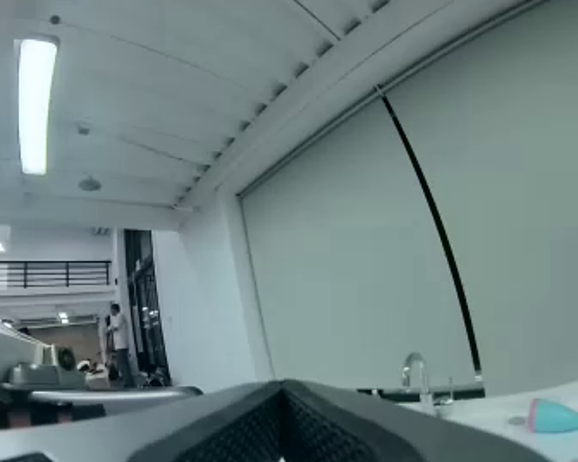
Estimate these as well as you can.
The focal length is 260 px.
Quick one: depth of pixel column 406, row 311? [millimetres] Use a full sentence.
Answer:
The range from the camera to pixel column 406, row 311 is 1535 millimetres.
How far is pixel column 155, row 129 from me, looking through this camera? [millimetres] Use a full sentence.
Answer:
The z-distance from the camera to pixel column 155, row 129 is 2052 millimetres.
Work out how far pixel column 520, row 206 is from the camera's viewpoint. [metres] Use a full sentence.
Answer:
Pixel column 520, row 206 appears at a camera distance of 1.135 metres.
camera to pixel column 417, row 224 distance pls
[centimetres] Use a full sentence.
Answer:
The camera is separated from pixel column 417, row 224 by 154.9 centimetres.
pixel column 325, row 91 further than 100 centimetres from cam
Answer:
Yes.
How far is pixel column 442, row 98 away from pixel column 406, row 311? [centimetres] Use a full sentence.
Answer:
Pixel column 442, row 98 and pixel column 406, row 311 sit about 140.6 centimetres from each other.
